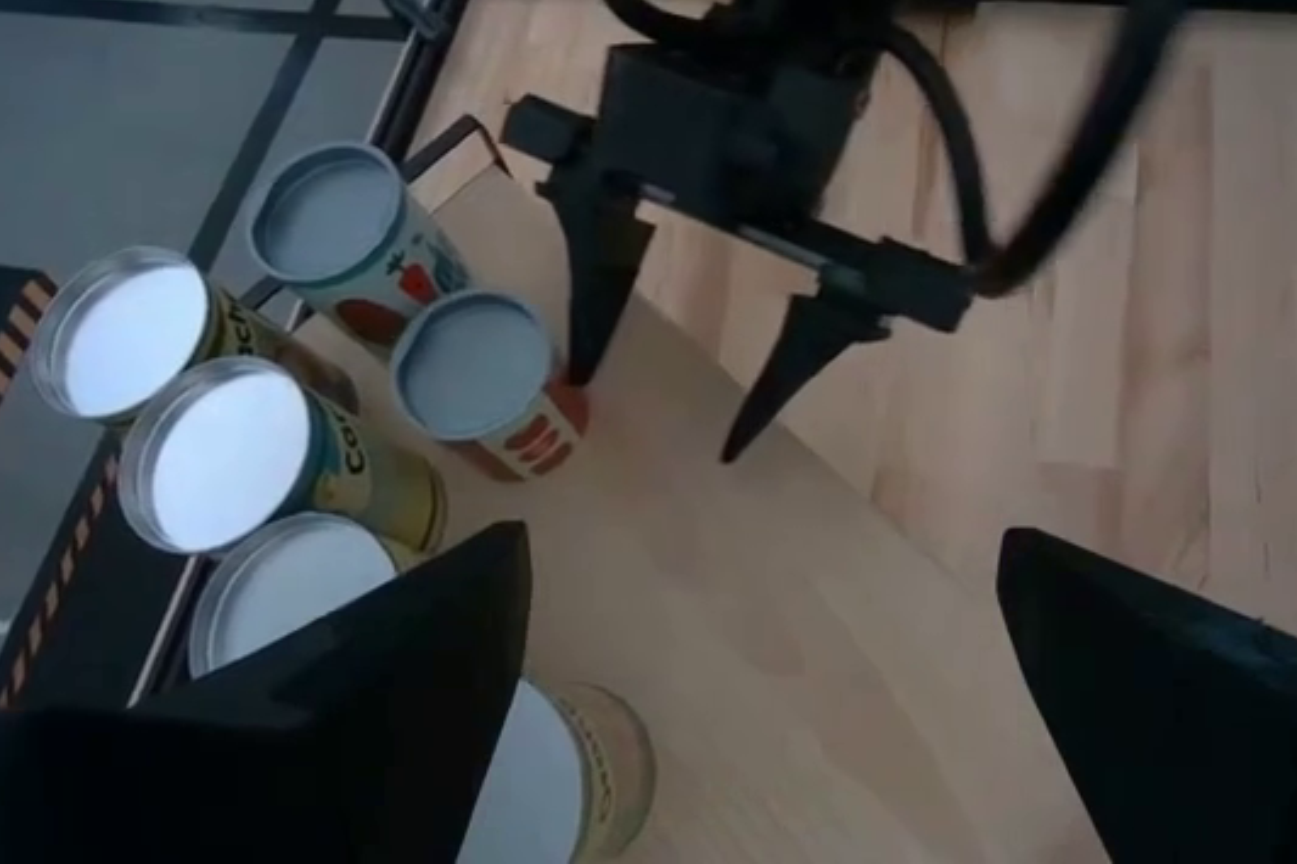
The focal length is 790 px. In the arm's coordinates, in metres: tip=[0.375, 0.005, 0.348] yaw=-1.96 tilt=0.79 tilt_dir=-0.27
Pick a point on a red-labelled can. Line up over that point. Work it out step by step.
Red-labelled can: pixel (478, 373)
Going straight down, the gripper lands at: (808, 713)
Offset right in the image ≈ -0.117 m
Offset up in the image ≈ 0.117 m
Image right, in the arm's axes = (cos(yaw), sin(yaw)) = (cos(-1.96), sin(-1.96)) = (-0.379, -0.925)
Image up, in the arm's axes = (-sin(yaw), cos(yaw)) = (0.925, -0.379)
Move = offset right · image right + offset up · image up = -0.117 · (-0.379, -0.925) + 0.117 · (0.925, -0.379) = (0.153, 0.064) m
Target = tip + move = (0.375, 0.005) + (0.153, 0.064) = (0.528, 0.069) m
Length of the move = √(0.153² + 0.064²) = 0.166 m
Lined up to begin with (within 0.02 m)? 0.166 ≥ 0.02, so no
